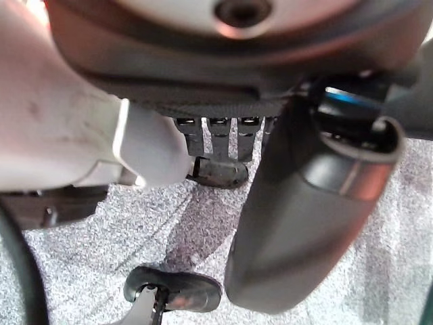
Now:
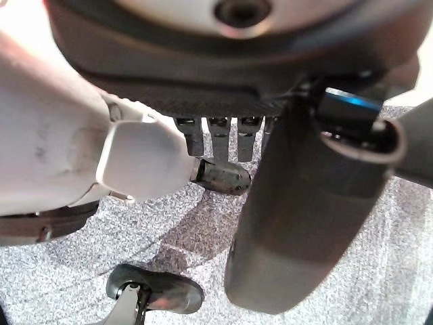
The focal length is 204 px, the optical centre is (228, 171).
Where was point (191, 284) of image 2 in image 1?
[208, 282]
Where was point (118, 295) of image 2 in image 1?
[135, 298]
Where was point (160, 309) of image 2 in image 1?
[179, 309]
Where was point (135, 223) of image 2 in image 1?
[141, 227]
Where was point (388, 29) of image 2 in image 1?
on the gripper
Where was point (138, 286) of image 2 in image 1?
[155, 288]
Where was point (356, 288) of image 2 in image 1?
[373, 257]
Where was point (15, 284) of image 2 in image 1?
hidden
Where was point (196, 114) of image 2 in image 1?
on the gripper
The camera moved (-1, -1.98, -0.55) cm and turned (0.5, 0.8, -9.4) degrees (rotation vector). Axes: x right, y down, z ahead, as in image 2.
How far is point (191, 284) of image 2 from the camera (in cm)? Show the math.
Match in image 1: (208, 282)
Lens distortion: small
With the camera's turn undone = (208, 282) rotated by (-0.5, -0.8, 9.4) degrees = (187, 280)
Shift in x = 187 - 191 = -4 px, too small to triangulate
Depth by eye ≈ 43.2 cm
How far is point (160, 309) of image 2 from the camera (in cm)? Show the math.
Match in image 1: (179, 309)
Lens distortion: small
With the camera's turn undone = (179, 309) rotated by (-0.5, -0.8, 9.4) degrees = (153, 302)
Shift in x = 153 - 160 = -7 px, too small to triangulate
Depth by eye ≈ 40.2 cm
